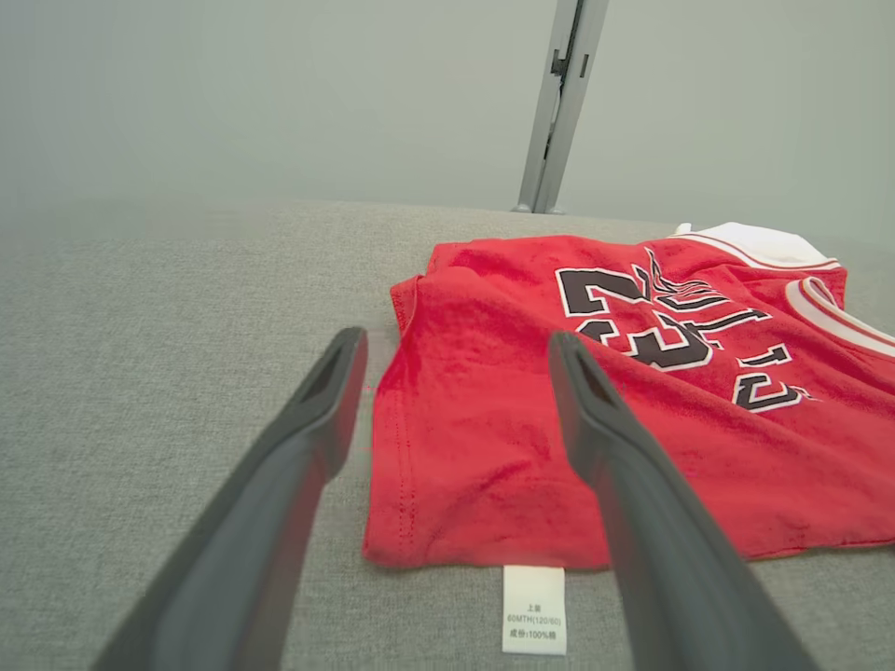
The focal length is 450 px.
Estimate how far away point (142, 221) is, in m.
0.392
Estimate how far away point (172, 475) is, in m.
0.205
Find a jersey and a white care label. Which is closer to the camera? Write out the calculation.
Jersey: at (831, 444), depth ≈ 24.6 cm
White care label: at (532, 621), depth ≈ 18.0 cm
Comparison: 18.0 < 24.6
Closer to the camera: white care label
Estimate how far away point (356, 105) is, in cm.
73.8
